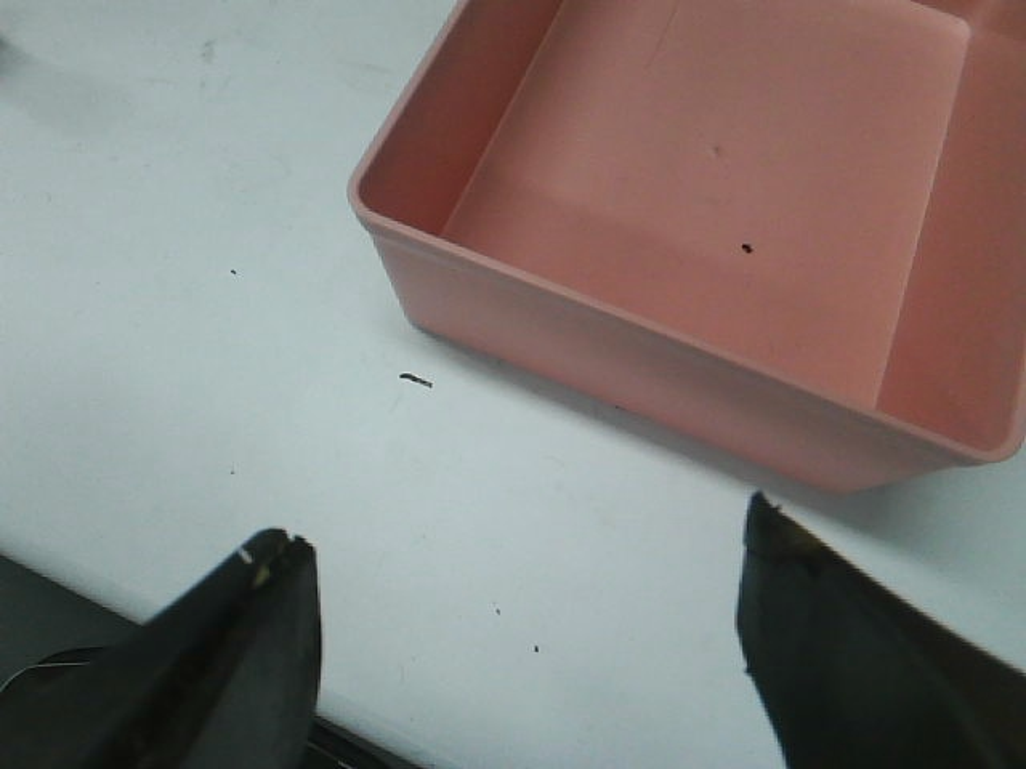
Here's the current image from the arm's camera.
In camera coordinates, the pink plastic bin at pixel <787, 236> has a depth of 0.394 metres.
